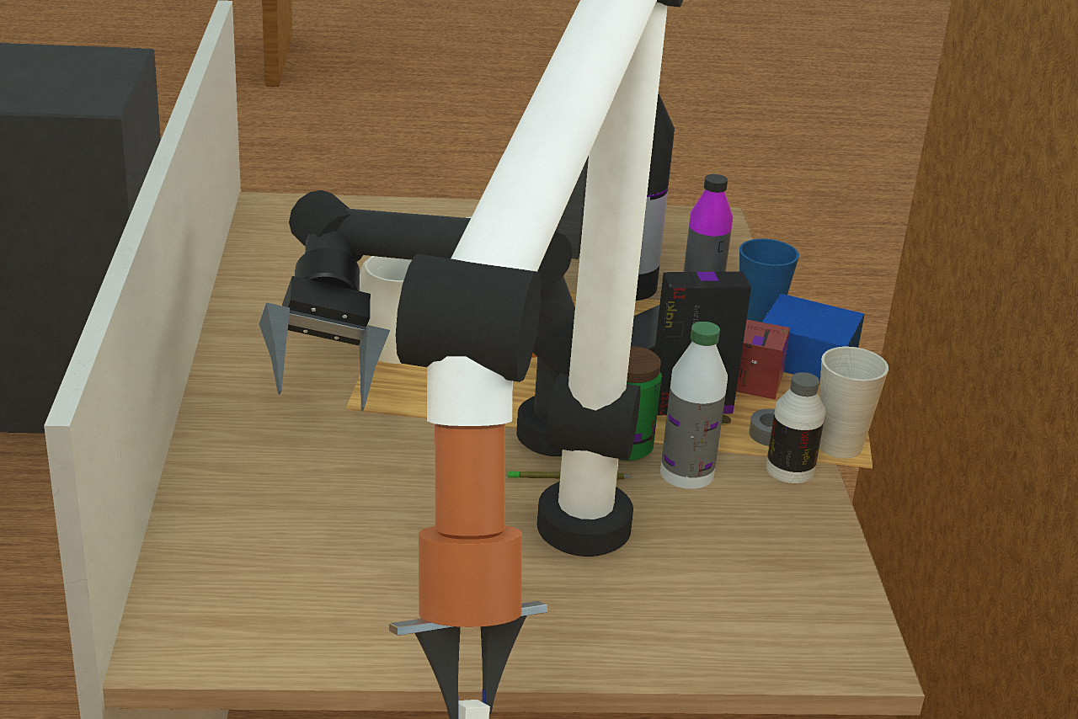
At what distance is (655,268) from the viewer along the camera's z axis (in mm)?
2079

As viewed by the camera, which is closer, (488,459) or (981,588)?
(488,459)

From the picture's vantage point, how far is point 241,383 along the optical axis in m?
1.853

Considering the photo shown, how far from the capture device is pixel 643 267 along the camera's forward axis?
2061 mm

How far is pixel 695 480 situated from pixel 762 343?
0.233 meters

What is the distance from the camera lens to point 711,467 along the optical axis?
5.633 ft

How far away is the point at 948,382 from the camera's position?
219.9 cm

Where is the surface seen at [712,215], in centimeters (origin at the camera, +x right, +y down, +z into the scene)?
(22.7, -18.9, 202.9)

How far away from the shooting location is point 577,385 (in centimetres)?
153.2

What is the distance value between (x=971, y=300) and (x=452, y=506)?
126.6 centimetres

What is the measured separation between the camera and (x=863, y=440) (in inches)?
70.18

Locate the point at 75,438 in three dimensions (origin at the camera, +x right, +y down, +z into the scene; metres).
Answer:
(-0.378, 0.064, 1.266)

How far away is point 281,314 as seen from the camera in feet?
5.320

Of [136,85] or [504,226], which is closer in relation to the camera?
[504,226]

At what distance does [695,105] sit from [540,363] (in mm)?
2998

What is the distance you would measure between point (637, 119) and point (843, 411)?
1.675 feet

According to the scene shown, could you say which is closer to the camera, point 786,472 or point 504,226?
point 504,226
